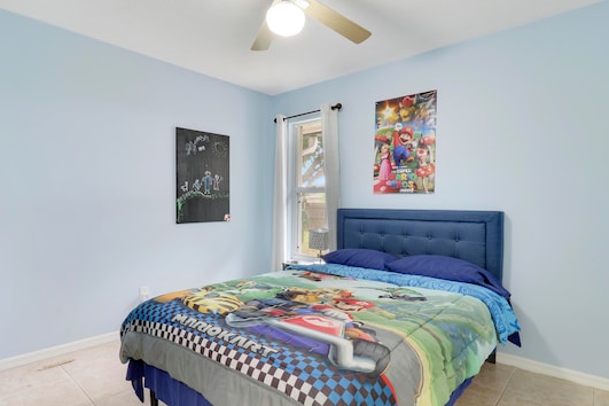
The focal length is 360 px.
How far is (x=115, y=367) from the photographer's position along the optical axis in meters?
2.60

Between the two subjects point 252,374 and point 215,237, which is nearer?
point 252,374

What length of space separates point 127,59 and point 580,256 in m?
3.91

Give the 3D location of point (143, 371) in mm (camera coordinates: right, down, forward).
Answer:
(-935, 979, 2014)

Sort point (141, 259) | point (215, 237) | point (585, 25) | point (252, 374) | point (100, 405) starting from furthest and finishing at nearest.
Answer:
point (215, 237), point (141, 259), point (585, 25), point (100, 405), point (252, 374)

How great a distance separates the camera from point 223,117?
400 cm

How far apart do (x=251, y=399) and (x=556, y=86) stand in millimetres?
2846

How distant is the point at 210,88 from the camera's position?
3.86 meters

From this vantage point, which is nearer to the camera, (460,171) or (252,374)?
(252,374)

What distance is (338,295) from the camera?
222 centimetres

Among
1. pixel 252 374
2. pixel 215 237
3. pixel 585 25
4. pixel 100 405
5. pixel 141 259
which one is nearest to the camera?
pixel 252 374

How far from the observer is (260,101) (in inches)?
174

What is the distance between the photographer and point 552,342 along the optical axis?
2.62m

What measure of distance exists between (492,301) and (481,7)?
197 cm

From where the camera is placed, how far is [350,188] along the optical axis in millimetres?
3752

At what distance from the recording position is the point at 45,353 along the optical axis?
270cm

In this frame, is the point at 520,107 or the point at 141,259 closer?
the point at 520,107

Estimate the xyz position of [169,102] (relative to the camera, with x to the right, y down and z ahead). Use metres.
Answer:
(-1.32, -0.97, 3.50)

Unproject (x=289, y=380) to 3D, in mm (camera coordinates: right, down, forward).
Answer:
(-54, 629, 1240)

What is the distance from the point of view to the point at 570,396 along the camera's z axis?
7.61 feet

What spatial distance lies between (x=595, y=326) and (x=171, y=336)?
276 cm

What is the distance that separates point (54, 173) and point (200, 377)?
2.18 metres

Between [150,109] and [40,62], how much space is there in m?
0.88
